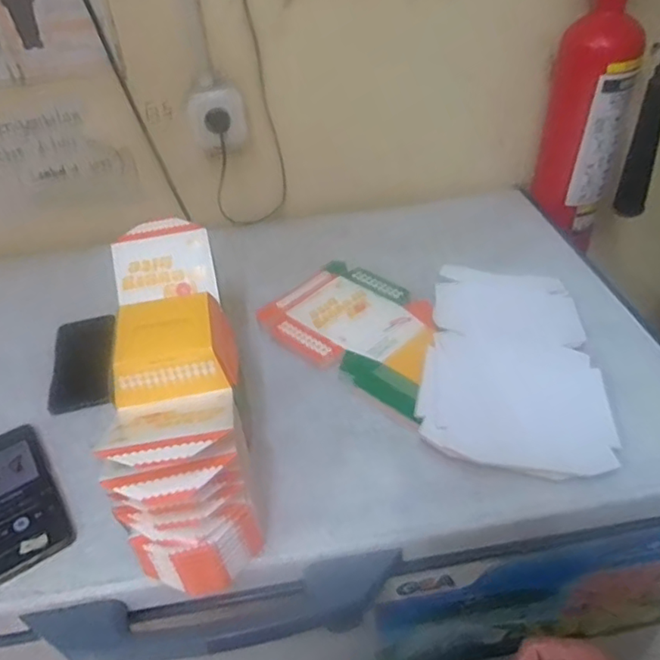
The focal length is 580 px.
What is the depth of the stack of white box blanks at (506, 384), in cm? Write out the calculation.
Endpoints: (520, 275), (521, 471)
Physical span ~ 22.8 cm
Span in the image = sqrt((521 - 520)**2 + (471 - 275)**2) = 196 px
Depth = focal length * physical span / span in the image = 580 * 22.8 / 196 = 67.5 cm
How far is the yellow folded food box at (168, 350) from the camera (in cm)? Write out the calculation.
Endpoints: (112, 355), (239, 355)
Physical span ~ 12.3 cm
Span in the image = 239 - 112 = 127 px
Depth = focal length * physical span / span in the image = 580 * 12.3 / 127 = 56.2 cm
